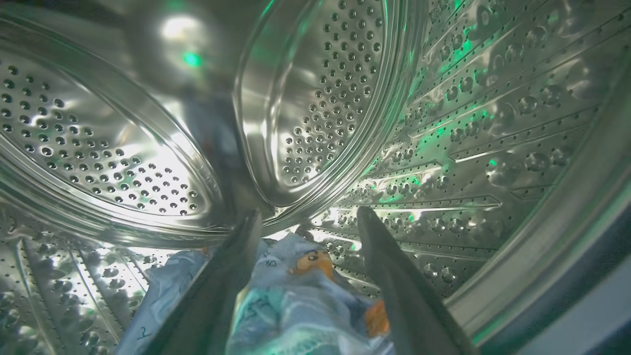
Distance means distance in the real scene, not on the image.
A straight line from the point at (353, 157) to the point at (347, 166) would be 1.3 cm long.
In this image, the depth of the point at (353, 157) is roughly 28.2 cm.
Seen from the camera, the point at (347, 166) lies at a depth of 28.5 cm.
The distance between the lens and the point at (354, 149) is 28.1 cm.
